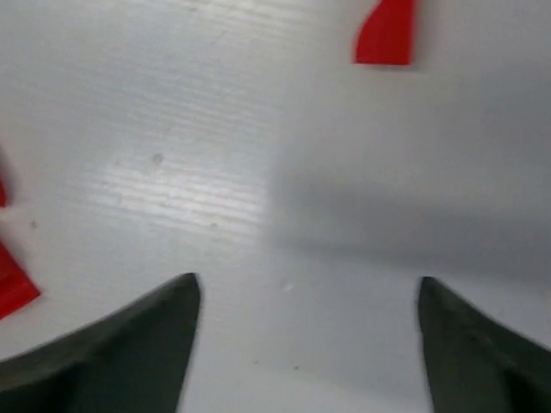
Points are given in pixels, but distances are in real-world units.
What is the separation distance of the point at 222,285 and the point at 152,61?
91mm

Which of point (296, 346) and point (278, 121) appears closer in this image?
point (278, 121)

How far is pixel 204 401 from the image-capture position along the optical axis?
0.233 metres

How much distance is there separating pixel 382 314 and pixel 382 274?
0.059 ft

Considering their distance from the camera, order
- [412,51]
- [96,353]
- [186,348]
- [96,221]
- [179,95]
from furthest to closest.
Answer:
[96,221]
[179,95]
[412,51]
[186,348]
[96,353]

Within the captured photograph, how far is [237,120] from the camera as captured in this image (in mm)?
194

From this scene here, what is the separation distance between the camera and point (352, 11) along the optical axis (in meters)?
0.176

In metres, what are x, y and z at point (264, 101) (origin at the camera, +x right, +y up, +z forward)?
(-0.004, 0.038, 0.190)

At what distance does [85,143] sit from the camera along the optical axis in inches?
8.15

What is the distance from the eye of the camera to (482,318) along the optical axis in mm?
105

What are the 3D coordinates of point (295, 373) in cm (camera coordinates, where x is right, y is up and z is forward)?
(0.9, -7.3, 22.0)

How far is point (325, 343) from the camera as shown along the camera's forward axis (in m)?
0.214

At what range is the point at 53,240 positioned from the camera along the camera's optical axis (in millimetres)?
222

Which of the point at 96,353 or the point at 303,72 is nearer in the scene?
the point at 96,353

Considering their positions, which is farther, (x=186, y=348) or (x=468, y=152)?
(x=468, y=152)

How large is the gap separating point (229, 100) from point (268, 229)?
0.051 metres

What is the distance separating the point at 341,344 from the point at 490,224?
0.079 metres

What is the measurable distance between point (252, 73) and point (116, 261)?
0.097 metres

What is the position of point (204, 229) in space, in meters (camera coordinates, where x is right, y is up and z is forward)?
(-0.028, -0.009, 0.208)

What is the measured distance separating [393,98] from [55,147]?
5.20 inches

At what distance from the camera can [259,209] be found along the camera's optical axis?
0.202 metres

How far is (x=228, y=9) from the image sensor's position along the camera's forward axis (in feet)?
0.601

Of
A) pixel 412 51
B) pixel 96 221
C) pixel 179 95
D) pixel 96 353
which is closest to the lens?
pixel 96 353
